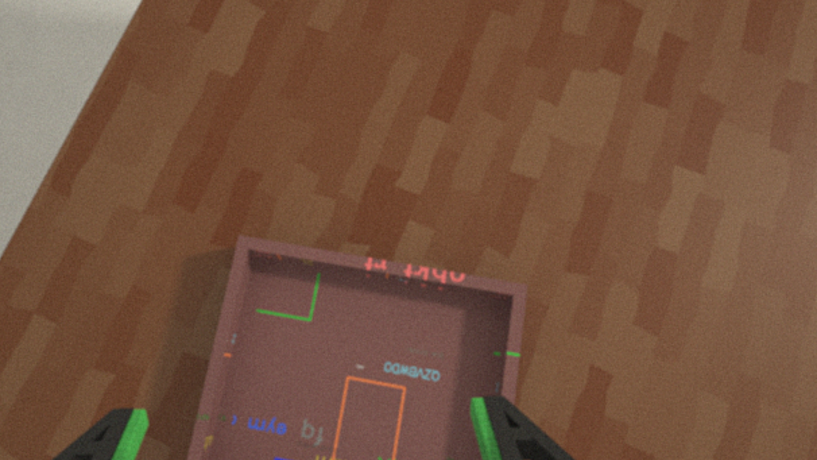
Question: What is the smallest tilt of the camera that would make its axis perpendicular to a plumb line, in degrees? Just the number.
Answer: 75

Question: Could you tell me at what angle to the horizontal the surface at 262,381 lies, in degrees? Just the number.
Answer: 0

